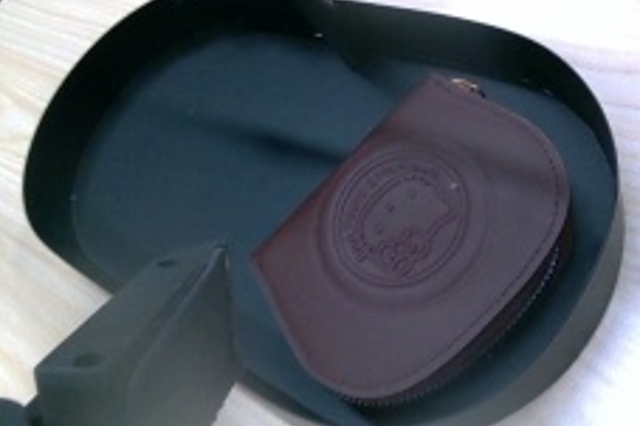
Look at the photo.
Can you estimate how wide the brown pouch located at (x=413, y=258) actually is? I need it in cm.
10.7 centimetres

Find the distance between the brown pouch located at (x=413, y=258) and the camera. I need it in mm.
196 millimetres

